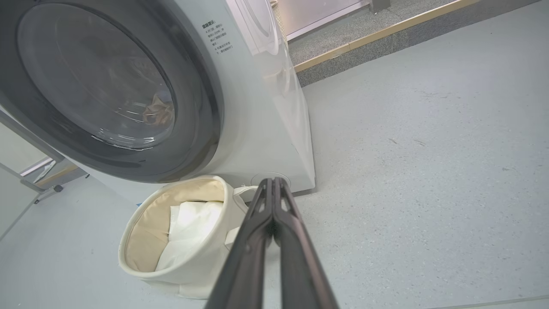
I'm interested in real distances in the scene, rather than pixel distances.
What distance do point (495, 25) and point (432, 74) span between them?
0.375 meters

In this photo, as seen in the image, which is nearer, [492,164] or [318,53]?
[492,164]

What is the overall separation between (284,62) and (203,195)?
1.484 feet

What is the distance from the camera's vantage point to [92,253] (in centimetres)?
92.9

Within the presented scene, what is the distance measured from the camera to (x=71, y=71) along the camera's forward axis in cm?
44.5

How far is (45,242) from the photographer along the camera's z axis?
4.056ft

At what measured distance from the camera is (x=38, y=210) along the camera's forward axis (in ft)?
5.618

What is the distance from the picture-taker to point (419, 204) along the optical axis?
480 millimetres

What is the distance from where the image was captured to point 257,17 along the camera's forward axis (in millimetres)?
451

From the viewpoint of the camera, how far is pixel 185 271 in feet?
1.287

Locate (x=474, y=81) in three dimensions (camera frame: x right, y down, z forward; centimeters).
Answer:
(65.1, -23.3, 65.0)

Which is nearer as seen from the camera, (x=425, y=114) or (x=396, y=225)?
(x=396, y=225)

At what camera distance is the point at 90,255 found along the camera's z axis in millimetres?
929

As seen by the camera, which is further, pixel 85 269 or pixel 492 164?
pixel 85 269

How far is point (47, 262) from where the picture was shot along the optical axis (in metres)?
1.057

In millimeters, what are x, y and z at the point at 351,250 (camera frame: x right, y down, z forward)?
(180, 219, 475)

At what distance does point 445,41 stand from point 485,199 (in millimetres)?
757

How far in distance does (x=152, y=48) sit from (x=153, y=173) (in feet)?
1.013

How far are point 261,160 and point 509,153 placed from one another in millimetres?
586

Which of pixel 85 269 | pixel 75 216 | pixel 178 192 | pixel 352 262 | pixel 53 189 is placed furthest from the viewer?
pixel 53 189

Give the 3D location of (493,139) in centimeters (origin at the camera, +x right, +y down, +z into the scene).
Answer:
(55.4, -3.6, 50.5)

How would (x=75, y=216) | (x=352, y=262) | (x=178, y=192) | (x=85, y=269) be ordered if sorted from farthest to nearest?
1. (x=75, y=216)
2. (x=85, y=269)
3. (x=178, y=192)
4. (x=352, y=262)

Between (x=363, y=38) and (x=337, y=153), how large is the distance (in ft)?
1.937
